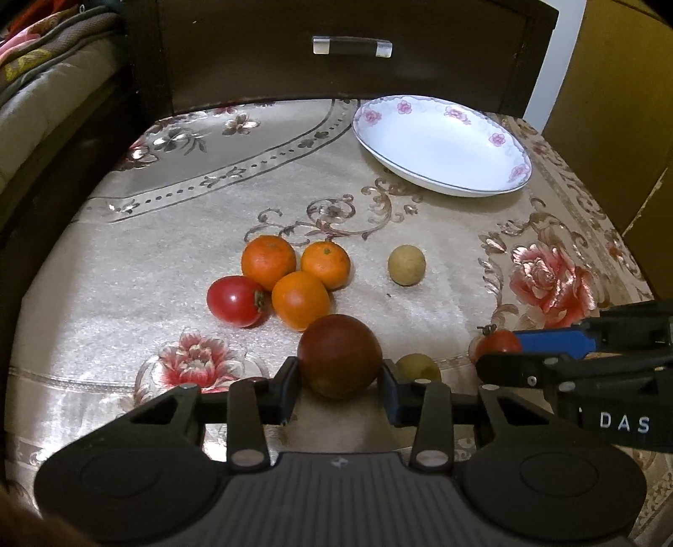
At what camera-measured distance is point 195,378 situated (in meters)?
0.159

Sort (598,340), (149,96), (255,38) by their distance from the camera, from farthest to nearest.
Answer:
1. (149,96)
2. (255,38)
3. (598,340)

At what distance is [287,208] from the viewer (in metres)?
0.238

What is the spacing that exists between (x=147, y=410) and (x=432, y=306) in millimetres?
172

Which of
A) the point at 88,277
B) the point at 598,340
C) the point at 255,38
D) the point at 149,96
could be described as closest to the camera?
the point at 598,340

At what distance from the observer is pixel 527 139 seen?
340 millimetres

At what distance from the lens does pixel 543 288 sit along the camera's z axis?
20.8cm

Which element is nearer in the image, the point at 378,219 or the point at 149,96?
the point at 378,219

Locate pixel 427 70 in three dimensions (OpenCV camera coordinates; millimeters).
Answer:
(111, -277, 308)

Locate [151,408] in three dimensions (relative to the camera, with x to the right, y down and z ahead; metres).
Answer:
(-0.054, 0.034, 0.074)

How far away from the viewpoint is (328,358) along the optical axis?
0.130m

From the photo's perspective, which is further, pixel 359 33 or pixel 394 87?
pixel 394 87

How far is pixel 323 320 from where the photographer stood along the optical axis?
0.459 ft

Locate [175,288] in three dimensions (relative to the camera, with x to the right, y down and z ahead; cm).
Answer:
(-10.9, -0.3, 19.0)

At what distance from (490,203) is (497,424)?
9.67 inches

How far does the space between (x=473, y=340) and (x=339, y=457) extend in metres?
0.150

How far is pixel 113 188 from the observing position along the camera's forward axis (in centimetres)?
23.3

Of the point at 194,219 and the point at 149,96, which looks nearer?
the point at 194,219

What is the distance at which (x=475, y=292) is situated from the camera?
0.671 ft

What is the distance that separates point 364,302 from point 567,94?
3.242 feet

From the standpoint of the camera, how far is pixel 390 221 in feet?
0.780

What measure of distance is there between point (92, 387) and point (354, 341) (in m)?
0.163

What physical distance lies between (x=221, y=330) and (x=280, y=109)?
0.914 ft
